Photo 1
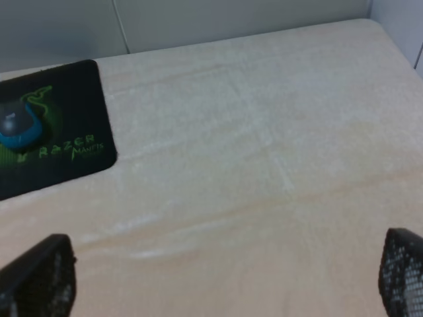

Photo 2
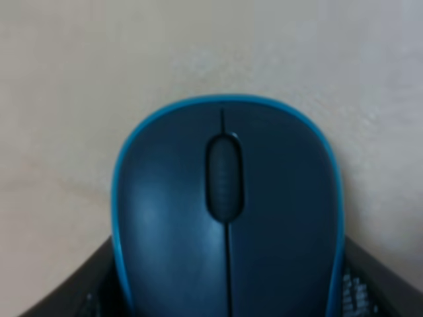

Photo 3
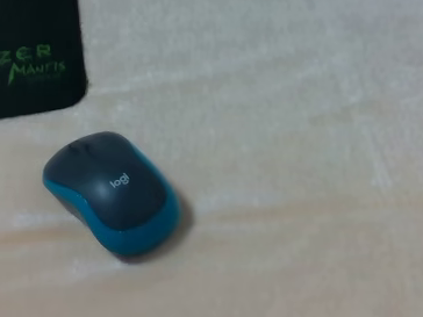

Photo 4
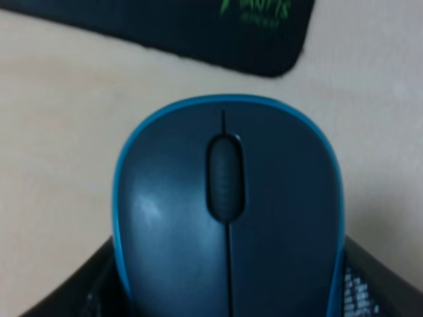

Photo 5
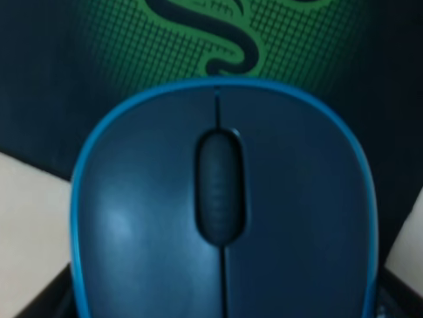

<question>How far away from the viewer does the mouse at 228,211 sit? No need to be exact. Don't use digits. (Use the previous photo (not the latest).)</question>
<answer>Ninety-six millimetres</answer>
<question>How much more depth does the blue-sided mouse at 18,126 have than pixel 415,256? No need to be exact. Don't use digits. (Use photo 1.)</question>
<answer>Four hundred eleven millimetres</answer>
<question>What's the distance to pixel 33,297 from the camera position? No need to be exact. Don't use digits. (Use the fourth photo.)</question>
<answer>Three hundred seven millimetres</answer>
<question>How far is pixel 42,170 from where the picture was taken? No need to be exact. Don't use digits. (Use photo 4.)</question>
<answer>Two hundred eighty-seven millimetres</answer>
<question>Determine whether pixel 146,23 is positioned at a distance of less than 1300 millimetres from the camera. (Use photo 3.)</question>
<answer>Yes</answer>
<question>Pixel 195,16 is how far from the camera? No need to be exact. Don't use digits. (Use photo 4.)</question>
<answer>Two hundred fifty-six millimetres</answer>
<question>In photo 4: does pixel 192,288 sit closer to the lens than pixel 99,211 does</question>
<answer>Yes</answer>
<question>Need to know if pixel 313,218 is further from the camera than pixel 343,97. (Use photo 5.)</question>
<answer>No</answer>
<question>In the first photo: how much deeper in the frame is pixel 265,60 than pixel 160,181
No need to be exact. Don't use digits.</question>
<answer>One hundred forty millimetres</answer>
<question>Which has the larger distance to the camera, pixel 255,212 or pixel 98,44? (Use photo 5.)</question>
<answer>Pixel 98,44</answer>
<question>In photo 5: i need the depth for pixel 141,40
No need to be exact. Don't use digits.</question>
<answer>Two hundred seventy-three millimetres</answer>
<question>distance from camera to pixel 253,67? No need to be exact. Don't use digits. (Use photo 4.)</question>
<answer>Two hundred fifty-eight millimetres</answer>
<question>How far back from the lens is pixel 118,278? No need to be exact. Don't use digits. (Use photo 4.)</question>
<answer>One hundred one millimetres</answer>
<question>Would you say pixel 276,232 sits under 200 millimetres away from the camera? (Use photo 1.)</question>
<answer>No</answer>
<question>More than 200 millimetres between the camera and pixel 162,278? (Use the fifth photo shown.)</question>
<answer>No</answer>
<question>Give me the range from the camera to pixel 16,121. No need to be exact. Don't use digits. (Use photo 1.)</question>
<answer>Five hundred fifteen millimetres</answer>
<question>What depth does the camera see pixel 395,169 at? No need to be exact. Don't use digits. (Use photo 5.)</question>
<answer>Two hundred seventy-six millimetres</answer>
